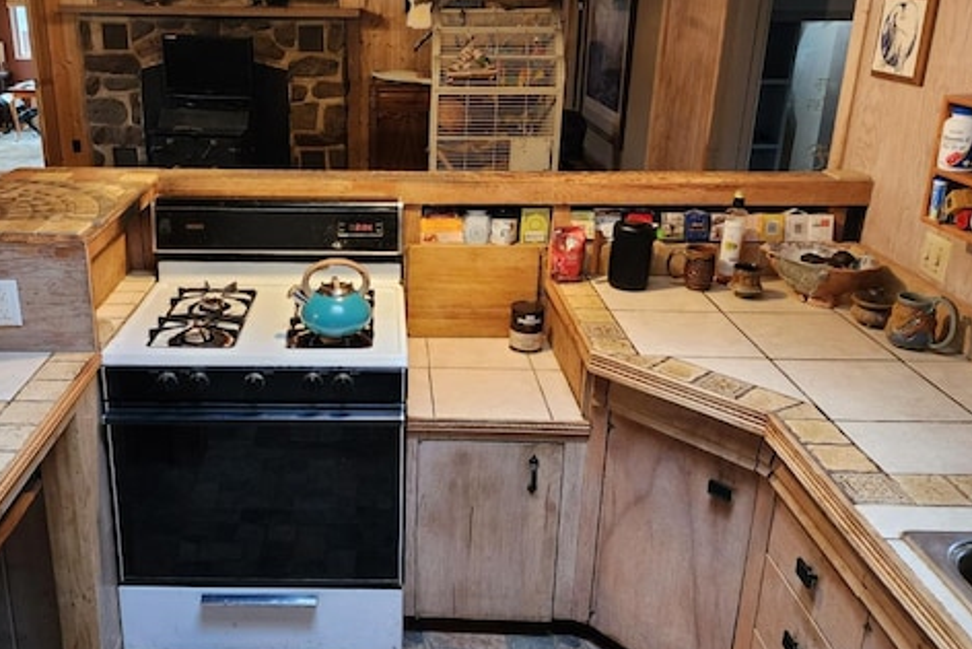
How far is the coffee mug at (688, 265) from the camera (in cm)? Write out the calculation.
Endpoints: (667, 268), (715, 268)
True span ≈ 13.6 cm
Span in the image = 715 - 667 = 48 px
Focal length ≈ 900 px
Depth = focal length · true span / span in the image = 900 · 13.6 / 48 = 255.0 cm
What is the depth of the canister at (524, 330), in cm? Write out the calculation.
Endpoints: (526, 300), (526, 353)
True span ≈ 15.4 cm
Span in the image = 353 - 300 = 53 px
Depth = focal length · true span / span in the image = 900 · 15.4 / 53 = 261.5 cm
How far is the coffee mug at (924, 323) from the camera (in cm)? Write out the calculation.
Endpoints: (887, 324), (961, 323)
True span ≈ 17.3 cm
Span in the image = √((961 - 887)² + (324 - 323)²) = 74 px
Depth = focal length · true span / span in the image = 900 · 17.3 / 74 = 210.4 cm
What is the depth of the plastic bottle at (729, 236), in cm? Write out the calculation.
Endpoints: (739, 189), (724, 283)
True span ≈ 27.2 cm
Span in the image = √((739 - 724)² + (283 - 189)²) = 95 px
Depth = focal length · true span / span in the image = 900 · 27.2 / 95 = 257.7 cm
